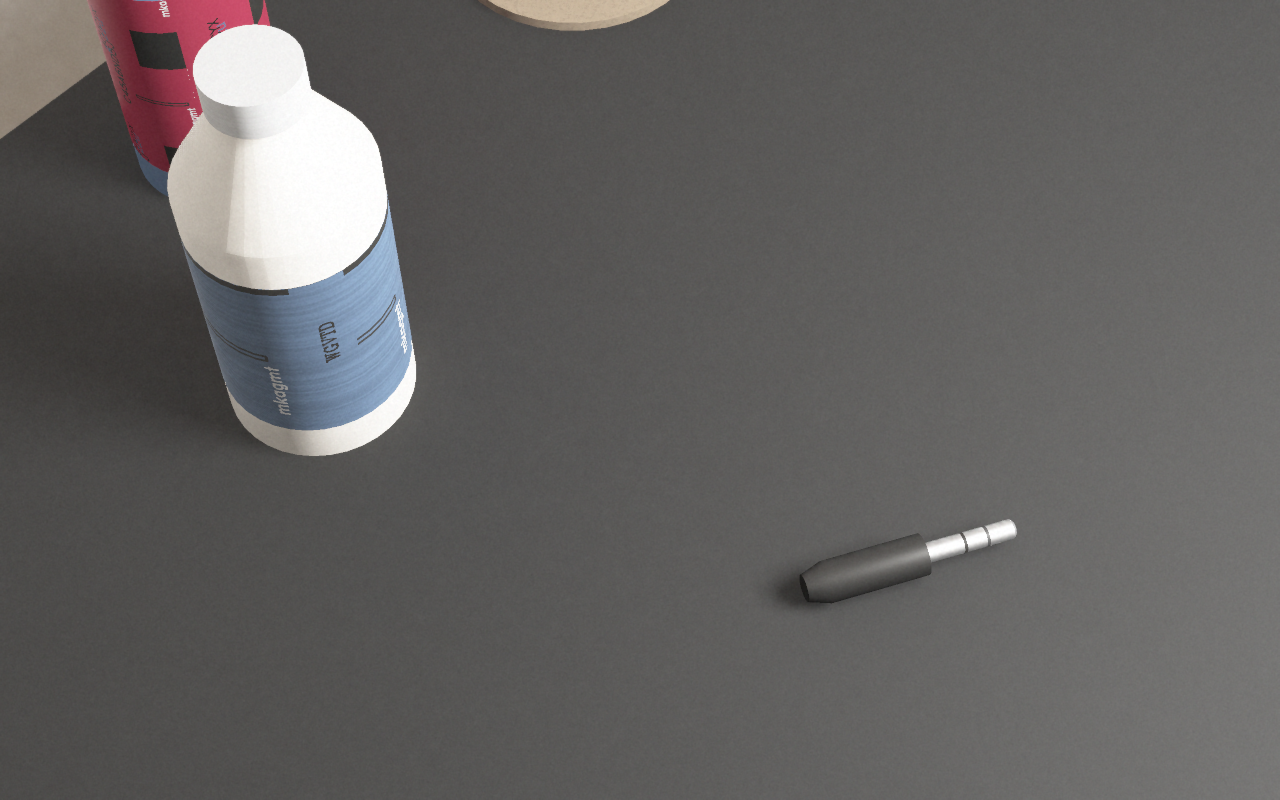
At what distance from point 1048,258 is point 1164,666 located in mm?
155

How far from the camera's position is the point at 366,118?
2.432 feet

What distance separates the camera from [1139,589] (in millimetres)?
631

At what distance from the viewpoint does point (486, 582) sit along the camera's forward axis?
0.634 meters

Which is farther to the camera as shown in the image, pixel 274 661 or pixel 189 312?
pixel 189 312

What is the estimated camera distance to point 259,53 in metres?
0.558

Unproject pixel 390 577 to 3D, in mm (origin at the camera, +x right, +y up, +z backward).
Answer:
(-77, -55, -636)

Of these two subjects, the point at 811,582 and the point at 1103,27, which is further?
the point at 1103,27

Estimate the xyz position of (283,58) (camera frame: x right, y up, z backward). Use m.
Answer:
(-0.096, 0.092, -0.557)

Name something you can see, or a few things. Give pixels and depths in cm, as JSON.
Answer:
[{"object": "bottle", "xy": [291, 250], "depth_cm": 57.6}]

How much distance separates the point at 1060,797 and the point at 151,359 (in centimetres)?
32.3

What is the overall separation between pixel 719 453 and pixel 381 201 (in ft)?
0.460

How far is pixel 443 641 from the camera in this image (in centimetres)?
62.3

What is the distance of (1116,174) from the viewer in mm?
724

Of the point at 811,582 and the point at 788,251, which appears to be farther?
the point at 788,251

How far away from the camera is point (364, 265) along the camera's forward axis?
599 millimetres

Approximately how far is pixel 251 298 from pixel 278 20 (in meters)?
0.211

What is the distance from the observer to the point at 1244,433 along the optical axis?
2.174ft
